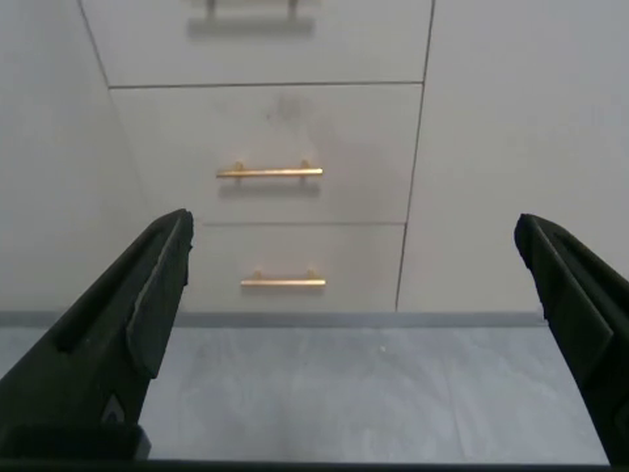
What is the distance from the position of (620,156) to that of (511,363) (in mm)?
425

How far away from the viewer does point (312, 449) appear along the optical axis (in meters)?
0.762

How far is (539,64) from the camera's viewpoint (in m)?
0.548

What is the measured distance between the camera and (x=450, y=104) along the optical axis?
588 mm

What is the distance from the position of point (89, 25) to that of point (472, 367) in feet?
2.731

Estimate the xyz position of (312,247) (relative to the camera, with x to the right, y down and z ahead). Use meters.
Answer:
(-0.005, 0.019, 0.775)

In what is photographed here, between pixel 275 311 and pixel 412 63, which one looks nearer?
pixel 412 63

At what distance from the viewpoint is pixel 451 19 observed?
1.684ft

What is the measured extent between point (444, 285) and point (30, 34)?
76.5cm

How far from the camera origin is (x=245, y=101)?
58.9 cm

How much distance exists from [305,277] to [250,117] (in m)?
0.345

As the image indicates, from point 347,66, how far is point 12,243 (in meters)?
0.701

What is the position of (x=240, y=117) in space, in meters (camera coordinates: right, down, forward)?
(-0.105, -0.168, 0.605)

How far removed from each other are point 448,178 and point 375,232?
0.156 meters

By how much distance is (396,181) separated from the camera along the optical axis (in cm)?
67.6

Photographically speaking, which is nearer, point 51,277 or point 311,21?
point 311,21

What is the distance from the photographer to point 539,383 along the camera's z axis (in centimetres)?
79.8

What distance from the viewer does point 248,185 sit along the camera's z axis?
68.5 cm

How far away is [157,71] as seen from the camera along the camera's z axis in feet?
1.830

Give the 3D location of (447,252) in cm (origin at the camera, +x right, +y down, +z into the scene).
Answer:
(24.3, 3.0, 78.0)
